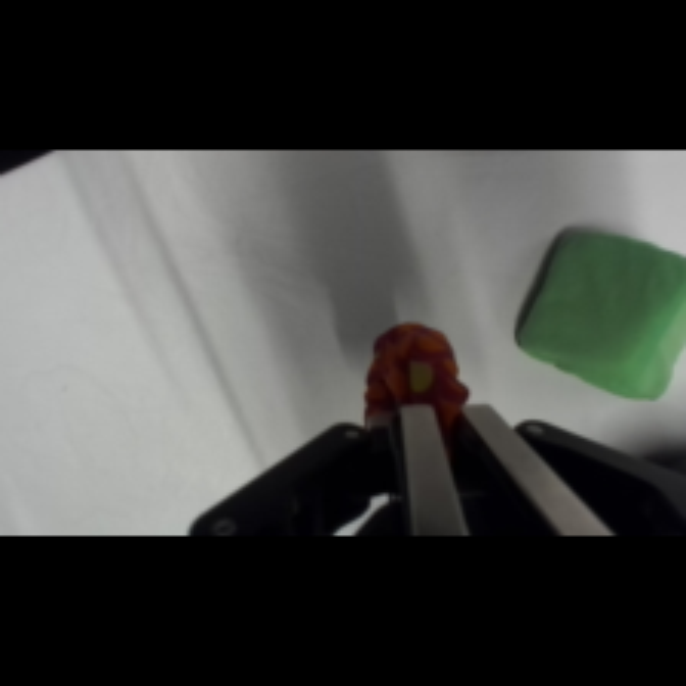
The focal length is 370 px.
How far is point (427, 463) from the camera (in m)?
0.089
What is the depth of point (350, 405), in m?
0.253
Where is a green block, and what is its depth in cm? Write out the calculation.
Pixel: (607, 313)
Opposite edges: (585, 379), (638, 242)
Size in pixels = sqrt((638 - 585)^2 + (379 - 242)^2) = 147 px
Real size ≈ 7.9 cm
Depth = focal length * real size / size in pixels = 370 * 7.9 / 147 = 19.9 cm
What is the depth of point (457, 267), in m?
0.230
